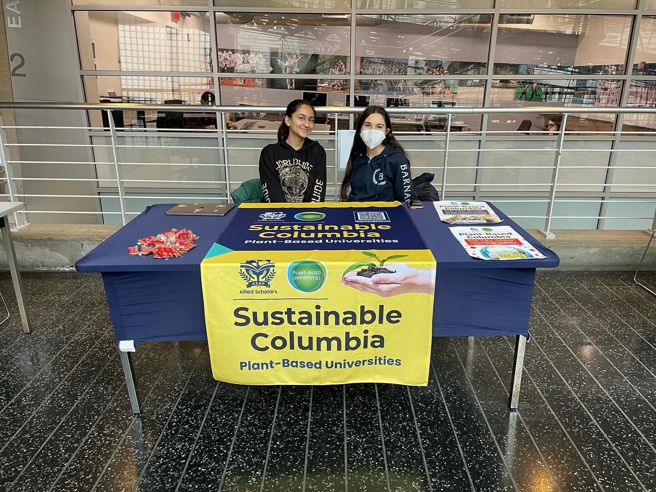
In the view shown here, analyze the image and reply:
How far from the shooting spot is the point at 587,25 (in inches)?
200

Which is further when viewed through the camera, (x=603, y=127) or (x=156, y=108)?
(x=603, y=127)

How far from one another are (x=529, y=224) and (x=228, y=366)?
4.55 metres

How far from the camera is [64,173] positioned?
544 cm

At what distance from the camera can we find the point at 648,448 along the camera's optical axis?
1986 mm

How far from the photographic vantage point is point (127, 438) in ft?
6.73

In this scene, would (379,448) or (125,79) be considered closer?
(379,448)

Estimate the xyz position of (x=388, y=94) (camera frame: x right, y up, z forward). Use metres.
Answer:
(0.68, 1.68, 5.21)

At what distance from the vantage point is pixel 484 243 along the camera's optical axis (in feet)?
6.72

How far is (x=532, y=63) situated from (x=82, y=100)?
496cm

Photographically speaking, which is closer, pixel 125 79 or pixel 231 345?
pixel 231 345

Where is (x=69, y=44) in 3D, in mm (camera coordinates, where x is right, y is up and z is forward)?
(-2745, 2135, 4969)

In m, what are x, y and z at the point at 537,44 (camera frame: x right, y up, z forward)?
(2.30, 2.20, 5.12)

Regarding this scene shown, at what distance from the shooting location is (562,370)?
2.54m

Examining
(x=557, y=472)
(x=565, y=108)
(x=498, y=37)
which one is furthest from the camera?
(x=498, y=37)

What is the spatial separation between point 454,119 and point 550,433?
392cm

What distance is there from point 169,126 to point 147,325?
381cm

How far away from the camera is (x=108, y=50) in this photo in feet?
16.7

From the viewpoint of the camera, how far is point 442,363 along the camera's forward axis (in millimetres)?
2615

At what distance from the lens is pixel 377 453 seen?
197 cm

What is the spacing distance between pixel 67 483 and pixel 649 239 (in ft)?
13.1

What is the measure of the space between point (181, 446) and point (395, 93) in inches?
170

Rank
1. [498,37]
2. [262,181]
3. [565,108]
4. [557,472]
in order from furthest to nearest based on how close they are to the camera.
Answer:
[498,37] → [565,108] → [262,181] → [557,472]
